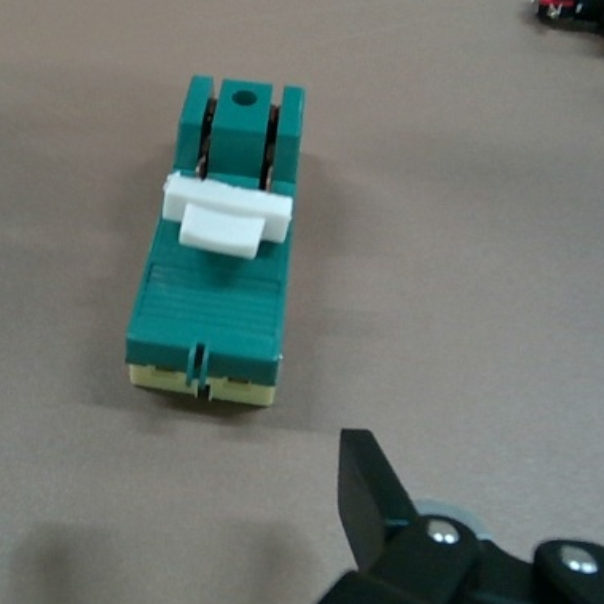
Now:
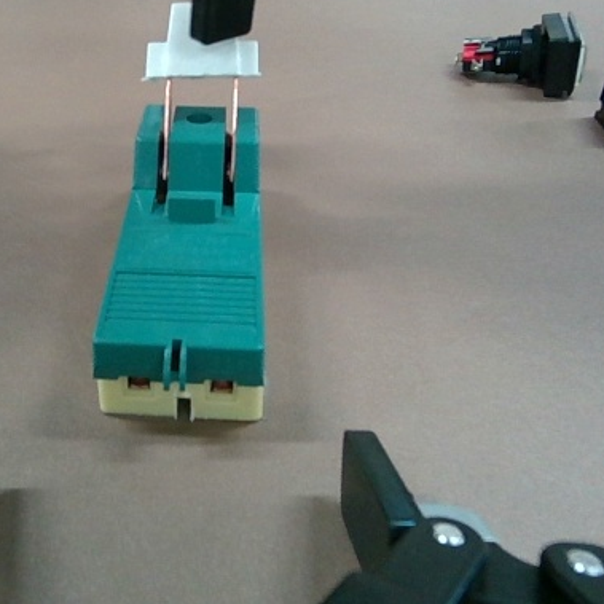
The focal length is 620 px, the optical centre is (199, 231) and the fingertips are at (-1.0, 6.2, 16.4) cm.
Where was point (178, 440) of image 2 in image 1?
[196, 418]
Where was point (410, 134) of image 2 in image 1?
[465, 93]
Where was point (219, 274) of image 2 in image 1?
[247, 276]
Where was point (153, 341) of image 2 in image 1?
[180, 342]
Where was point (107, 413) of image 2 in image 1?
[136, 385]
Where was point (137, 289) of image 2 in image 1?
[170, 284]
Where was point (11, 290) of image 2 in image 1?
[56, 247]
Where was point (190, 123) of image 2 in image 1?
[234, 104]
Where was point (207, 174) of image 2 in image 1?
[246, 160]
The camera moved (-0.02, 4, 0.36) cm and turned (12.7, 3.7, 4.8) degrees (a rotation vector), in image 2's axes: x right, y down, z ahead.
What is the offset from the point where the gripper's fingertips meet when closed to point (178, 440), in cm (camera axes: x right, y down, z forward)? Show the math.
Match in image 1: (196, 418)
Lens distortion: small
Corrected for the turn = (196, 418) rotated by (-12.7, -3.7, -4.8) degrees = (177, 583)
Shift in y = 583 - 440 = 143 px
Pixels from centre = 583 - 231 = 352 px
Depth = (focal length * move down - pixels from centre * move ahead) / shift = (620 * 4 - 352 * 0.36) / 143 = (2480 - 126.72) / 143 = 2353.28 / 143 = 16.5 cm
Right of the camera = (x - centre x) * depth / focal length = (178 - 199) * 16.5 / 620 = -0.6 cm
Down from the camera = (y - centre y) * depth / focal length = (440 - 231) * 16.5 / 620 = 5.6 cm
From the fingertips = (right, down, depth) - fingertips = (-0.6, 5.6, 16.5) - (-1.0, 6.2, 16.4) = (0.4, -0.6, 0.1) cm
Between the fingers? yes
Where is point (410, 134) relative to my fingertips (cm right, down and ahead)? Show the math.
Match in image 1: (465, 93)
Lens distortion: small
Corrected for the turn = (465, 93) rotated by (-12.7, -3.7, -4.8) degrees = (406, 215)
Shift in y = 215 - 134 = 81 px
Pixels from centre = 215 - 231 = -16 px
Depth = (focal length * move down - pixels from centre * move ahead) / shift = (620 * 4 - (-16) * 0.36) / 81 = (2480 - (-5.76)) / 81 = 2485.76 / 81 = 30.7 cm
Right of the camera = (x - centre x) * depth / focal length = (410 - 199) * 30.7 / 620 = 10.4 cm
Down from the camera = (y - centre y) * depth / focal length = (134 - 231) * 30.7 / 620 = -4.8 cm
From the fingertips = (right, down, depth) - fingertips = (10.4, -4.8, 30.7) - (-1.0, 6.2, 16.4) = (11.4, -11.0, 14.3) cm
Between the fingers? no
